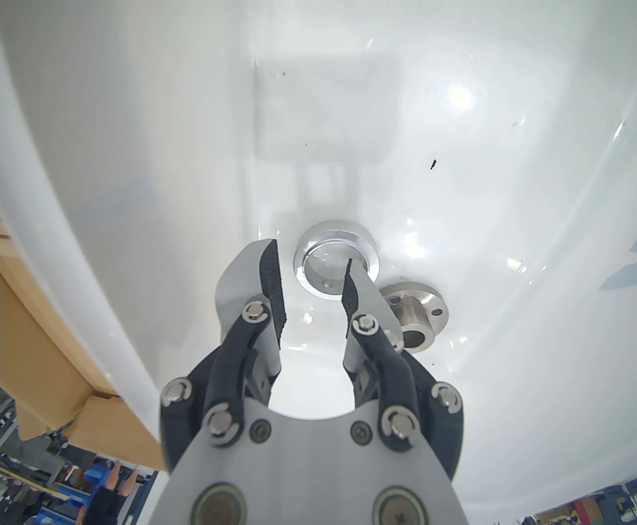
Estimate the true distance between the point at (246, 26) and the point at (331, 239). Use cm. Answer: roughly 10 cm
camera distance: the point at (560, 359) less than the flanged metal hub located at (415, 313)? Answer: no
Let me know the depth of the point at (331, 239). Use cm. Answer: roughly 13 cm
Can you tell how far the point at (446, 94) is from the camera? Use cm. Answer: roughly 10 cm
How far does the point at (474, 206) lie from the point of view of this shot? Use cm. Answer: roughly 12 cm
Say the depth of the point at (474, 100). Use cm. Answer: roughly 10 cm
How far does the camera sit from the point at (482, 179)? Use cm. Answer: roughly 11 cm
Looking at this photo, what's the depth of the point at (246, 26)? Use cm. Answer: roughly 9 cm
